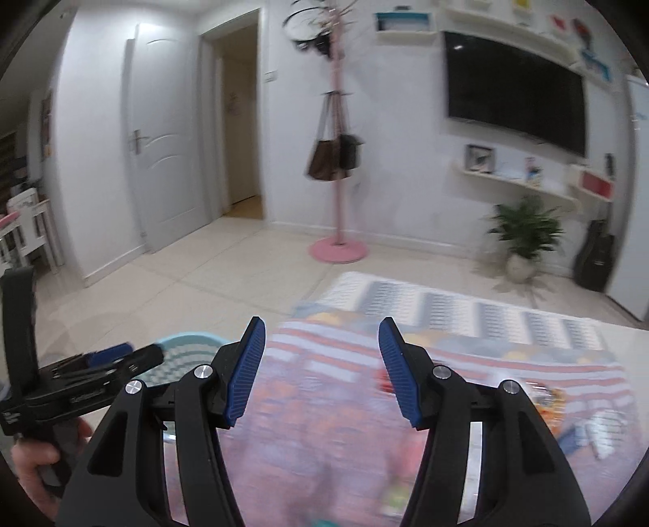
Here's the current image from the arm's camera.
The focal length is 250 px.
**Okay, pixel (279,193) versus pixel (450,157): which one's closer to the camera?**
pixel (450,157)

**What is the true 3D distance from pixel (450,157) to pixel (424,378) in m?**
about 1.63 m

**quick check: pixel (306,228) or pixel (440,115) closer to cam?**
pixel (440,115)

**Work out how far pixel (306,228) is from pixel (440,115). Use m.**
about 1.29 m

